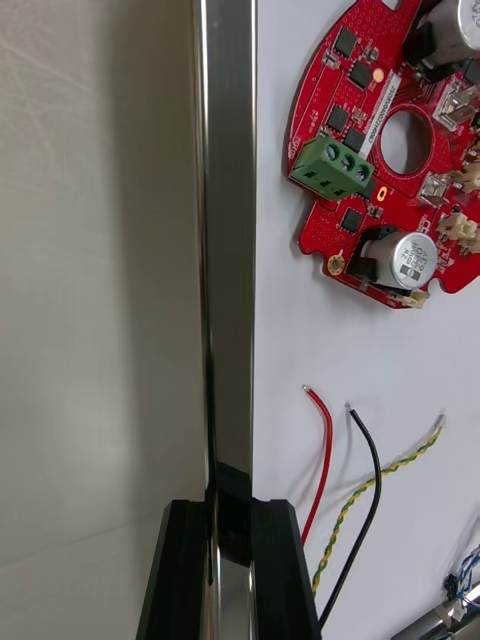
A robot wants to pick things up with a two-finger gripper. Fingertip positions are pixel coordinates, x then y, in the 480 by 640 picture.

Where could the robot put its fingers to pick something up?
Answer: [[311, 215], [354, 117]]

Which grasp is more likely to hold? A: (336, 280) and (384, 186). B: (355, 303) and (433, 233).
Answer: B

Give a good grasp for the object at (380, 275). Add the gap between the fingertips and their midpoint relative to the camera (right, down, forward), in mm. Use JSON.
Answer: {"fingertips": [[380, 313], [408, 199]], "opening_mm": 44, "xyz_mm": [63, -24, 152]}

